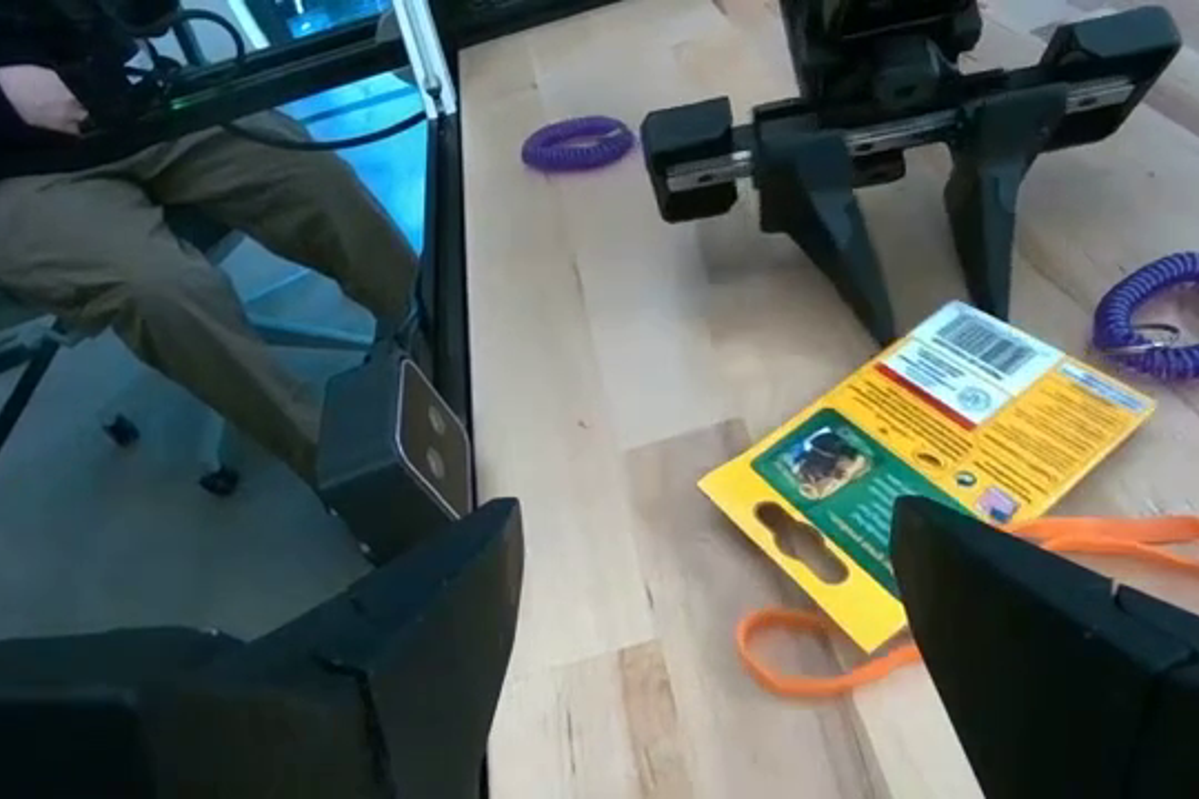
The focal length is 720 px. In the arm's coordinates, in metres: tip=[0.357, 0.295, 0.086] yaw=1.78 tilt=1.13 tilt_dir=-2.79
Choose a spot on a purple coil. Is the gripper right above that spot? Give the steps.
Purple coil: pixel (1195, 362)
Going straight down, the gripper lands at: (805, 724)
Gap right in the picture ~ 0.132 m
Gap up in the picture ~ 0.095 m
Picture right, in the arm's axes = (cos(yaw), sin(yaw)) = (cos(1.78), sin(1.78)) = (-0.208, 0.978)
Picture up, in the arm's axes = (-sin(yaw), cos(yaw)) = (-0.978, -0.208)
Move = gap right * picture right + gap up * picture up = 0.132 * (-0.208, 0.978) + 0.095 * (-0.978, -0.208) = (-0.120, 0.109) m
New position = tip + move = (0.357, 0.295) + (-0.120, 0.109) = (0.237, 0.404) m
Length of the move = sqrt((-0.120)**2 + 0.109**2) = 0.162 m
Lined up (within 0.02 m)? 0.162 >= 0.02, so no
